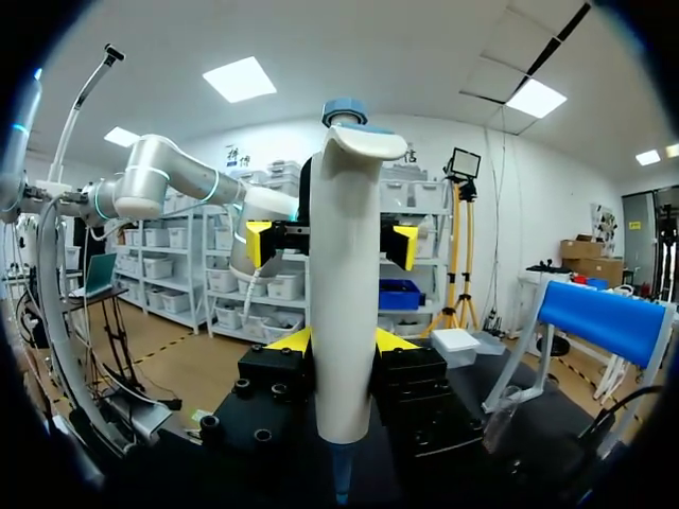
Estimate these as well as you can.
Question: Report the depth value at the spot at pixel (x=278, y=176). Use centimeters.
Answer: Maybe 189.8 centimeters.

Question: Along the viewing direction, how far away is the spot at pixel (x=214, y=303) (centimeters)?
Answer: 218.3 centimeters.

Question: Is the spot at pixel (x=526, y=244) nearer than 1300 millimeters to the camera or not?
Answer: no

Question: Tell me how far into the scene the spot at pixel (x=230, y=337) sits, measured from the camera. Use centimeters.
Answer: Somewhere near 208.4 centimeters.

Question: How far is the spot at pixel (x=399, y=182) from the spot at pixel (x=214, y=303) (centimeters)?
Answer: Around 229.9 centimeters, point to point.

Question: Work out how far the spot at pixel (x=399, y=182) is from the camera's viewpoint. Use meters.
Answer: It's roughly 1.798 meters from the lens.

